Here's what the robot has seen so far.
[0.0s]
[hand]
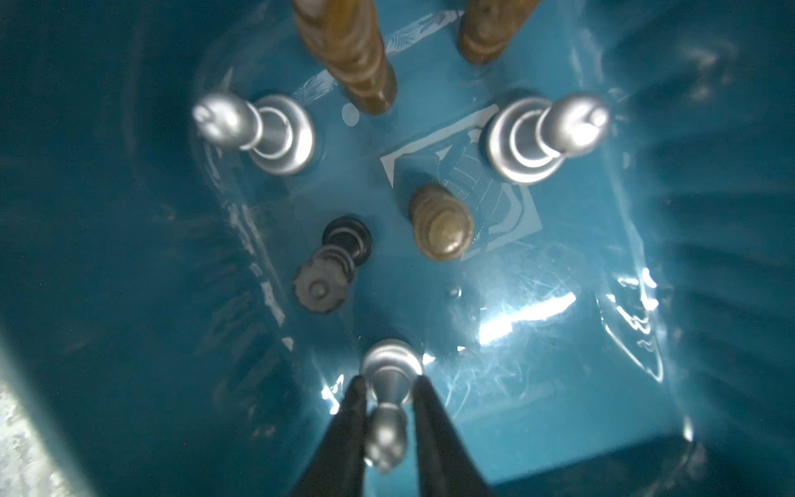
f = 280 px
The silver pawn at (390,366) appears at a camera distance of 10 centimetres.
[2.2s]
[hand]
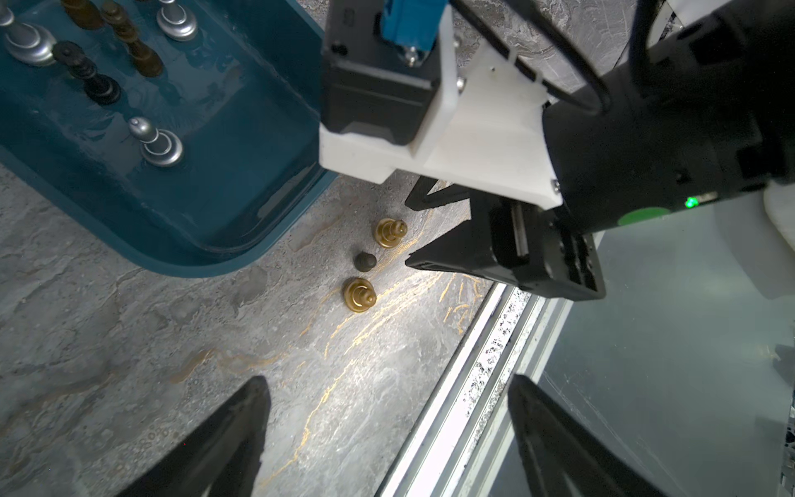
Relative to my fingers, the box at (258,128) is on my left.
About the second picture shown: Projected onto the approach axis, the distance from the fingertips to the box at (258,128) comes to 17 centimetres.
